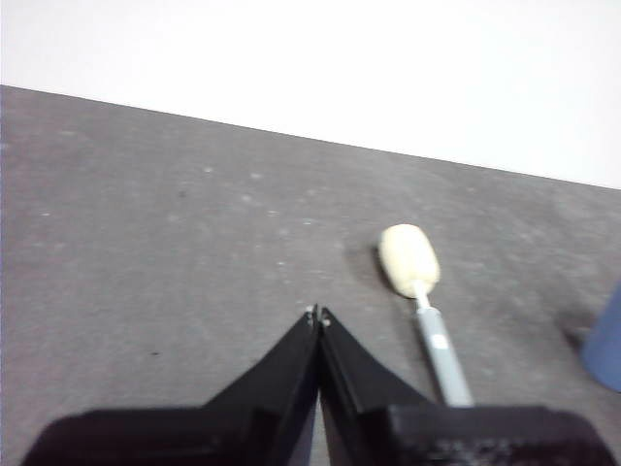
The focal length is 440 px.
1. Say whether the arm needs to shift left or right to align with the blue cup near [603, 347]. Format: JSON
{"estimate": "right"}
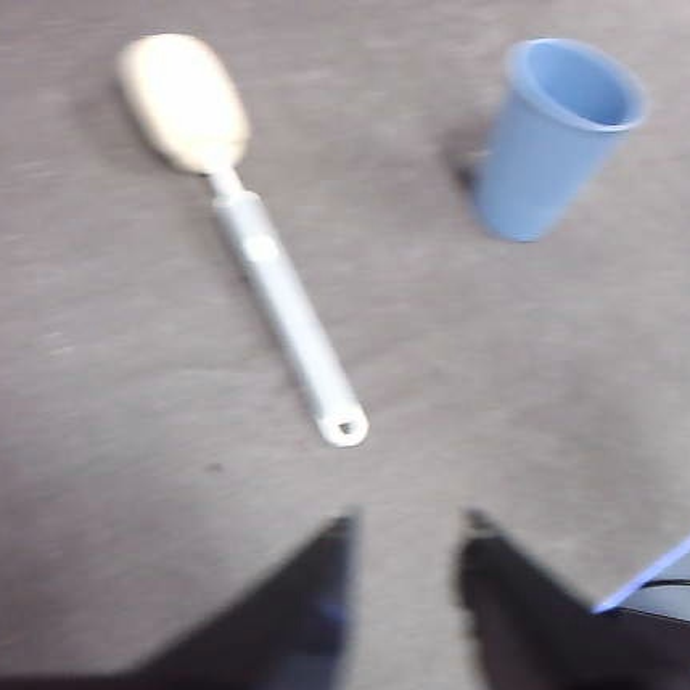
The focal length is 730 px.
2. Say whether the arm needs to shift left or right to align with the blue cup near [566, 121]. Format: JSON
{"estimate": "right"}
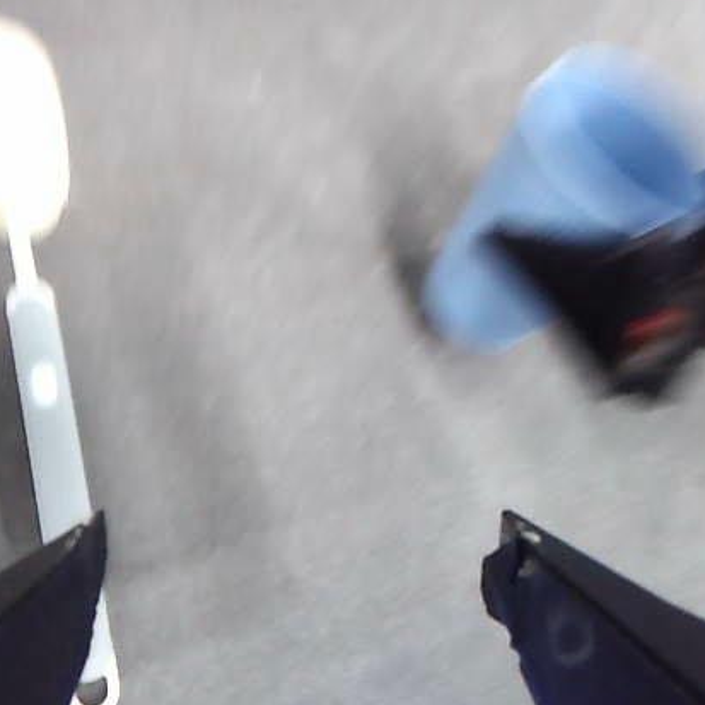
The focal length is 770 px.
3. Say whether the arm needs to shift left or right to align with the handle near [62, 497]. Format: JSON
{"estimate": "left"}
